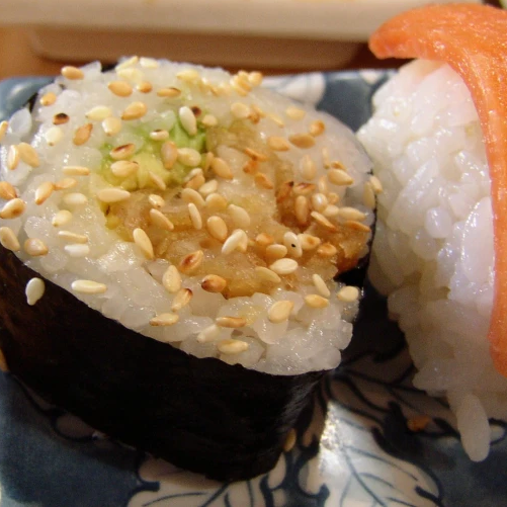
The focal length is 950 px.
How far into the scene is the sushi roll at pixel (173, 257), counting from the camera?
Approximately 9.3 cm.
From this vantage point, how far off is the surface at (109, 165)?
9.8 cm from the camera.
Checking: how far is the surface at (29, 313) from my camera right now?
9.5 cm from the camera.
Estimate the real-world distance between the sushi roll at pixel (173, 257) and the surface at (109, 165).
1.3 cm
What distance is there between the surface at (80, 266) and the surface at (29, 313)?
Approximately 0.9 cm.
